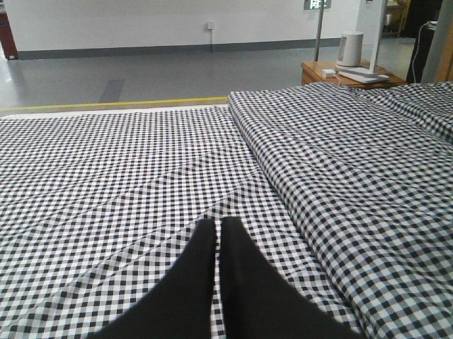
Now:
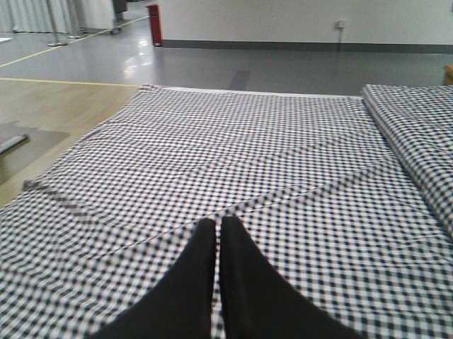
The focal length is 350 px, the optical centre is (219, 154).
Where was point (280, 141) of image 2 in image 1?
[143, 171]
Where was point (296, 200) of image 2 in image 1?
[159, 251]
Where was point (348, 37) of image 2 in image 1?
[218, 38]
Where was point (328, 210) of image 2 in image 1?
hidden
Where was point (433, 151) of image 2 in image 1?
[295, 163]
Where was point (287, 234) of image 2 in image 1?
hidden
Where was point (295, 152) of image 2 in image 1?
[159, 182]
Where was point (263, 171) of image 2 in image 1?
[121, 216]
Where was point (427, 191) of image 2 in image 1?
[293, 211]
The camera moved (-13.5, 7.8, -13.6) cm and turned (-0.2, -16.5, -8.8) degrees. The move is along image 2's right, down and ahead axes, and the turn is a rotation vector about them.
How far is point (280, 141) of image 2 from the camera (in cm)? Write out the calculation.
Match in image 1: (143, 171)
Lens distortion: small
With the camera's turn undone = (143, 171) rotated by (0.2, 16.5, 8.8) degrees = (243, 166)
Disparity in x = 243 − 280 = -37 px
Pixels from centre = 243 − 219 = 24 px
Depth = (focal length × move right − pixels from centre × move ahead) / disparity = (350 × (-13.5) − 24 × (-13.6)) / (-37) = (-4725 − (-326.4)) / (-37) = -4398.6 / (-37) = 118.9 cm
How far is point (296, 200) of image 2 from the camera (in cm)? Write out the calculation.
Match in image 1: (159, 251)
Lens distortion: small
With the camera's turn undone = (159, 251) rotated by (0.2, 16.5, 8.8) degrees = (246, 246)
Disparity in x = 246 − 296 = -50 px
Pixels from centre = 246 − 219 = 27 px
Depth = (focal length × move right − pixels from centre × move ahead) / disparity = (350 × (-13.5) − 27 × (-13.6)) / (-50) = (-4725 − (-367.2)) / (-50) = -4357.8 / (-50) = 87.2 cm
